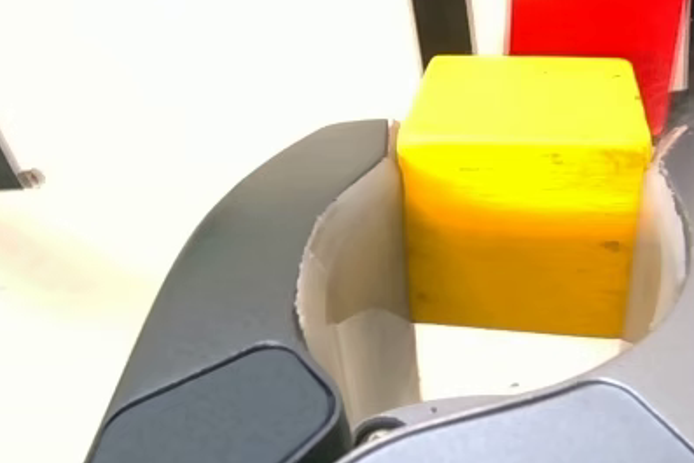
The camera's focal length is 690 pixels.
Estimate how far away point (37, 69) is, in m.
0.245
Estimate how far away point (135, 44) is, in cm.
23.3
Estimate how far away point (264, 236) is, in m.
0.088
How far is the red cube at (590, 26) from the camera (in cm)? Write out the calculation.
True span ≈ 4.0 cm
Edge pixels: (510, 13), (678, 40)
Apparent span = √((678 - 510)² + (40 - 13)²) = 170 px
Distance = focal length · true span / apparent span = 690 · 4.0 / 170 = 16.2 cm
